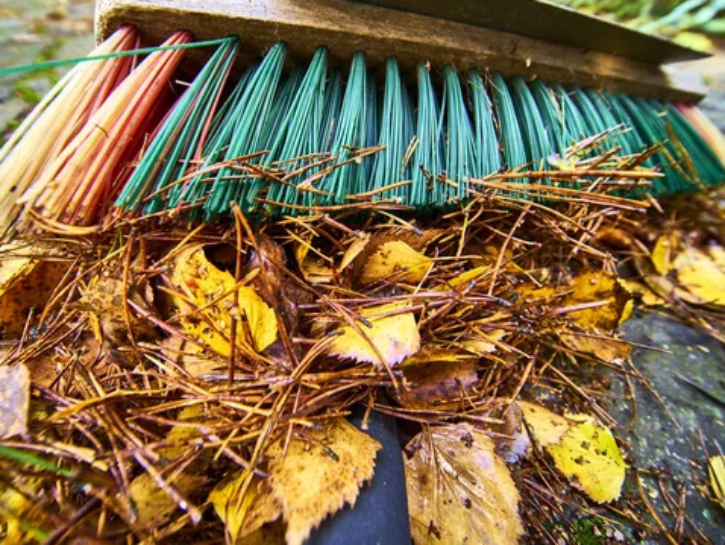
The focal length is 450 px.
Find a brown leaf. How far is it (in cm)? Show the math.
Position in the image: (219, 305)
Endpoints: (173, 266), (267, 346)
Size in pixels = sqrt((267 - 173)^2 + (346 - 266)^2) = 123 px
Real size ≈ 5.3 cm
Distance = focal length * real size / size in pixels = 450 * 5.3 / 123 = 19.4 cm
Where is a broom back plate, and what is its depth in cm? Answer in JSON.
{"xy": [360, 32], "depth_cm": 26.1}
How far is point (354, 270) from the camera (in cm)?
22.0
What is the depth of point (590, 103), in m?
0.323
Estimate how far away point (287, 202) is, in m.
0.222
